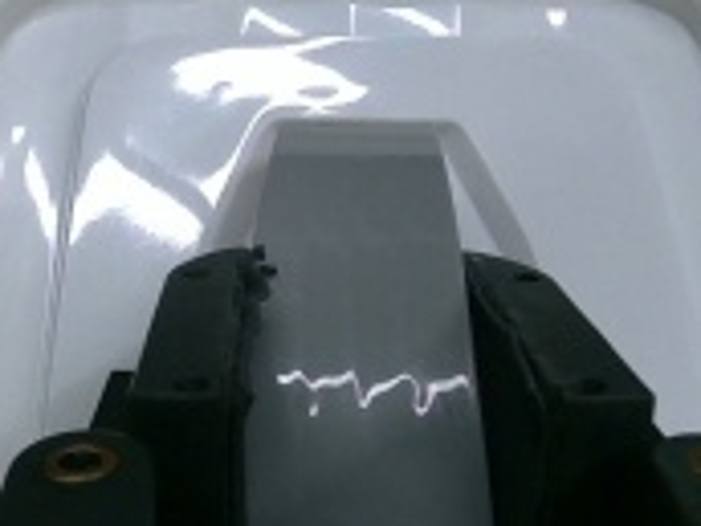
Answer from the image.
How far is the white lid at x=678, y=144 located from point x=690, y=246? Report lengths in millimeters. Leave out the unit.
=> 23
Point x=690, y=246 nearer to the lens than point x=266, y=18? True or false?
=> True.
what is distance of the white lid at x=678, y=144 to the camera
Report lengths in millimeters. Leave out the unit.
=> 160
